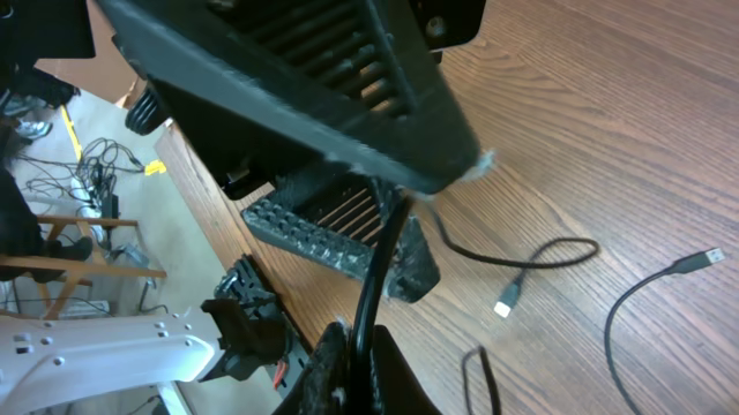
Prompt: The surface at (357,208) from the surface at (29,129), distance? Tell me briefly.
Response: Best guess: 4407 mm.

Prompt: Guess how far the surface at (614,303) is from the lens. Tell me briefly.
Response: Estimated at 392 mm.

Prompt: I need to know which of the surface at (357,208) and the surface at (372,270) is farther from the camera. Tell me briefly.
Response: The surface at (357,208) is the farther one.

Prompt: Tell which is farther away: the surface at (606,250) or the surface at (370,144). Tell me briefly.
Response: That would be the surface at (606,250).

